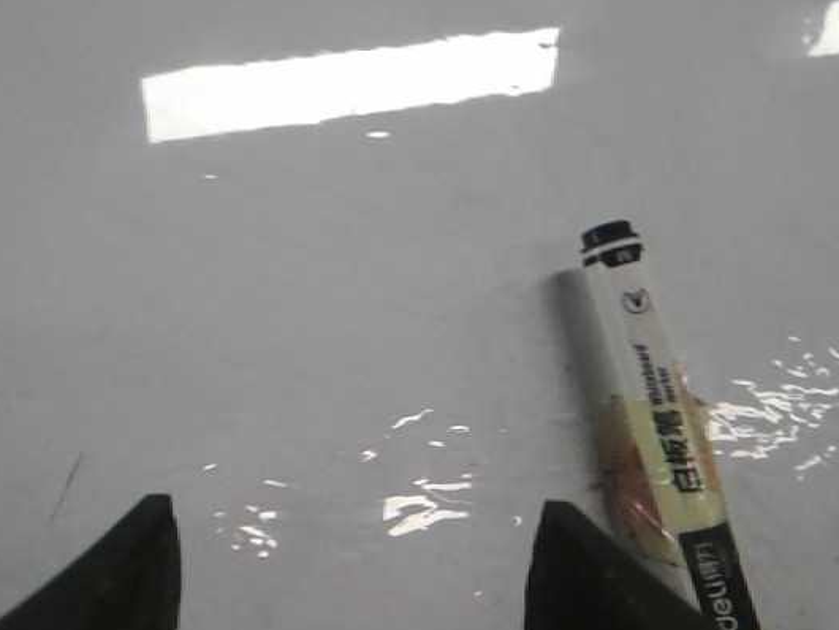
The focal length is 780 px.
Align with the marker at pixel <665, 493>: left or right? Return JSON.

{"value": "right"}

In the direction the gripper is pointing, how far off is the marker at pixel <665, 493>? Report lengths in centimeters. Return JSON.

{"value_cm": 6.5}

